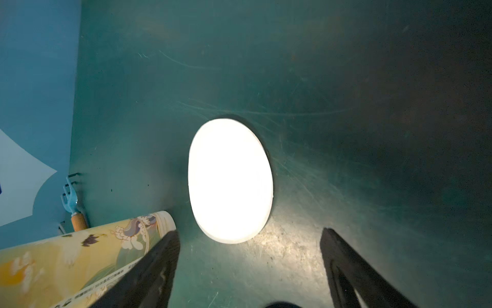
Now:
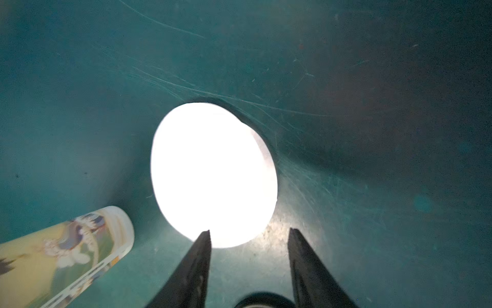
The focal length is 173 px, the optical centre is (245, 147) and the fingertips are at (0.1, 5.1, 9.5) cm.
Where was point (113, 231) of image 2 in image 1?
[161, 229]
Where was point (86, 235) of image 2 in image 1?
[142, 228]
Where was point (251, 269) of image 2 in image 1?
[269, 274]
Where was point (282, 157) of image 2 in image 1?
[287, 158]
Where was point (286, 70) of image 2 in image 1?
[284, 80]
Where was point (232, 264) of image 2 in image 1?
[252, 268]
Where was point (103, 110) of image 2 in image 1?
[159, 136]
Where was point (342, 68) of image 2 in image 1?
[334, 67]
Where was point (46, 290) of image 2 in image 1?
[113, 263]
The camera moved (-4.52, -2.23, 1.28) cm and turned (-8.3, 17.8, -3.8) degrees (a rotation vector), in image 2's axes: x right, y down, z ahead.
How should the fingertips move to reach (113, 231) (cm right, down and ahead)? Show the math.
Match in image 1: (161, 229)
Lens distortion: small
Without the rotation = (161, 229) rotated by (8.3, -17.8, 3.8) degrees = (83, 207)
Shift in x = 83 - 113 = -30 px
Pixels from centre = 83 - 245 = -162 px
Depth = (focal length × move right - pixels from centre × move ahead) / shift = (173 × (-4.52) - (-162) × 1.28) / (-30) = (-781.96 - (-207.36)) / (-30) = -574.6 / (-30) = 19.2 cm
Right of the camera ≈ -14.7 cm
Down from the camera ≈ 8.7 cm
Offset = (right, down, depth) - fingertips = (-14.7, 8.7, 19.2) - (0.1, 5.1, 9.5) = (-14.8, 3.6, 9.7) cm
Between the fingers? no
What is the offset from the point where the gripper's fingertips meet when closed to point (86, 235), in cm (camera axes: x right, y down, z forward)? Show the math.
Match in image 1: (142, 228)
Lens distortion: small
Without the rotation = (142, 228) rotated by (8.3, -17.8, 3.8) degrees = (54, 207)
Shift in x = 54 - 86 = -32 px
Pixels from centre = 54 - 245 = -191 px
Depth = (focal length × move right - pixels from centre × move ahead) / shift = (173 × (-4.52) - (-191) × 1.28) / (-32) = (-781.96 - (-244.48)) / (-32) = -537.48 / (-32) = 16.8 cm
Right of the camera ≈ -15.5 cm
Down from the camera ≈ 8.0 cm
Offset = (right, down, depth) - fingertips = (-15.5, 8.0, 16.8) - (0.1, 5.1, 9.5) = (-15.6, 2.9, 7.3) cm
Between the fingers? no
